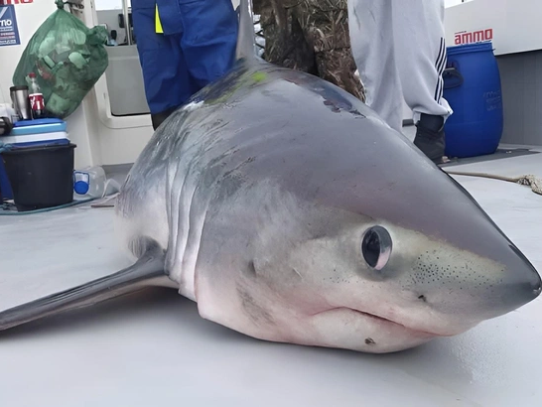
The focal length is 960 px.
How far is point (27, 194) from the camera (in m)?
4.207
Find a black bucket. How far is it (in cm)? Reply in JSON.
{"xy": [41, 176], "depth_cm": 421.9}
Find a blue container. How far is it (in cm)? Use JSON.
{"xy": [473, 100], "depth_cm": 498.3}
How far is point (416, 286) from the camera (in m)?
2.119
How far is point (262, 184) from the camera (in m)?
2.317
